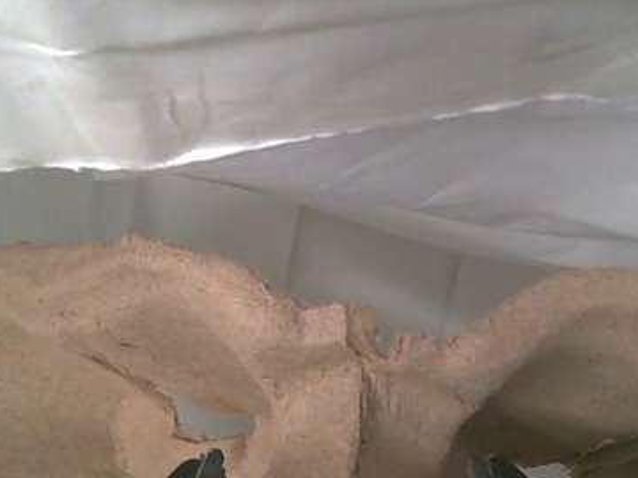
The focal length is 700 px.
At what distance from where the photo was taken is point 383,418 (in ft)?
0.283

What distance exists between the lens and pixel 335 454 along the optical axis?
82mm

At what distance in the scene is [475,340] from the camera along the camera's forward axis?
3.54 inches

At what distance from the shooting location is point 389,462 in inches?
3.37

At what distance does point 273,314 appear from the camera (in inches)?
3.58

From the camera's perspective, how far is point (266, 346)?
0.091m

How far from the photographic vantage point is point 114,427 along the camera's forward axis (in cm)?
13.2

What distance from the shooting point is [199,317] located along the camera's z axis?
9.9 centimetres

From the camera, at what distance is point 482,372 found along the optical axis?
8.9 centimetres
